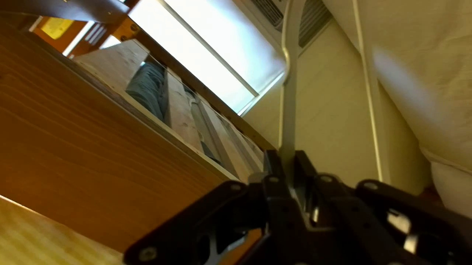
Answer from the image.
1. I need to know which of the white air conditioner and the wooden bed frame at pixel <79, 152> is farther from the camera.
white air conditioner
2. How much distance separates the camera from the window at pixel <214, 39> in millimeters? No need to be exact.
1162
